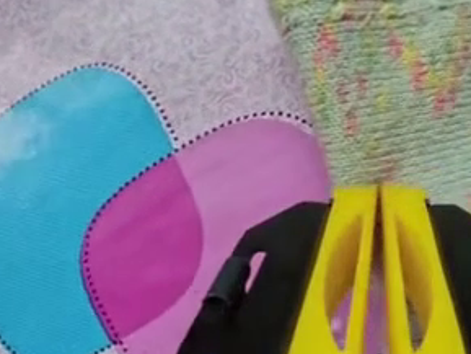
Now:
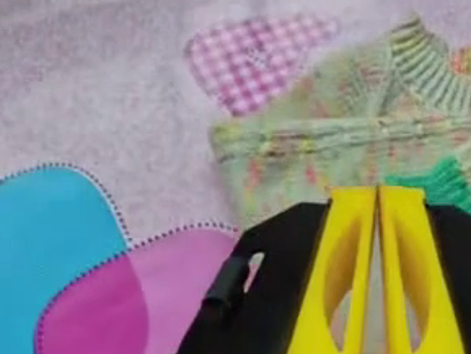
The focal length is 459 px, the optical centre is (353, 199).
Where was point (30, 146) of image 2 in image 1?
[59, 51]
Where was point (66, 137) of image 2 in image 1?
[97, 35]
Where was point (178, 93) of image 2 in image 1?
out of view
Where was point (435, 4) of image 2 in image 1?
out of view
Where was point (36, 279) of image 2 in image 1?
[77, 195]
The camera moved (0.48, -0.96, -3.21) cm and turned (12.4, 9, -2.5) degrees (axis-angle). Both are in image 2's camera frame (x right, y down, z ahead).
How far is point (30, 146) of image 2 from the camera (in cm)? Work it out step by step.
Same point in image 1: (59, 51)
Lens distortion: too large to triangulate
Estimated depth: about 20.2 cm
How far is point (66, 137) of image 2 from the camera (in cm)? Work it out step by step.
Same point in image 1: (97, 35)
Lens distortion: too large to triangulate
Estimated depth: about 20.8 cm
